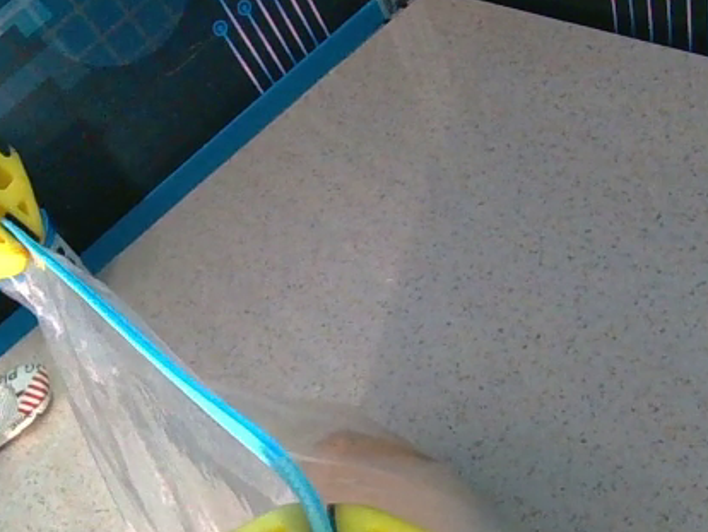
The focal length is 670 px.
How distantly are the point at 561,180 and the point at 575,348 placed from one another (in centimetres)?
15.2

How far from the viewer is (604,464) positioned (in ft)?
1.252

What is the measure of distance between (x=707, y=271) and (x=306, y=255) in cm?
31.3

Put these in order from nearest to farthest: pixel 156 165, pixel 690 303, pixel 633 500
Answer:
pixel 633 500 → pixel 690 303 → pixel 156 165

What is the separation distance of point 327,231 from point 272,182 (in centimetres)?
11.5

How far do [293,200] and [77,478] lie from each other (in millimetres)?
317

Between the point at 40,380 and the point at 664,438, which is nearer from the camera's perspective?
the point at 664,438

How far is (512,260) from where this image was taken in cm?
49.8

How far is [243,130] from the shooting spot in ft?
2.601

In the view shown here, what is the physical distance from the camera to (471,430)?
1.404 feet

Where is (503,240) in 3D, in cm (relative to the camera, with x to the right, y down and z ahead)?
(11.3, -1.9, 51.4)

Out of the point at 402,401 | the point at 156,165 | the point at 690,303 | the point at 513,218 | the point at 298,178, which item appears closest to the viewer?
the point at 690,303

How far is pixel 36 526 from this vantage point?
1.747 feet

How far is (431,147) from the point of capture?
2.015 ft

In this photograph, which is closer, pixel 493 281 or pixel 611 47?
pixel 493 281

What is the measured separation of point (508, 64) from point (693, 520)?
43.8 cm

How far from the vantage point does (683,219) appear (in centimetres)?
45.9

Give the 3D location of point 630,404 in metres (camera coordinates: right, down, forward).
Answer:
(0.162, 0.082, 0.398)

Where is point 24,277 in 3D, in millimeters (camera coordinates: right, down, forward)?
(-124, 5, 247)

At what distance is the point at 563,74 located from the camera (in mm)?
601

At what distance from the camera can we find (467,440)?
0.425m

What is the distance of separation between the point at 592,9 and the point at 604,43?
4.4 cm
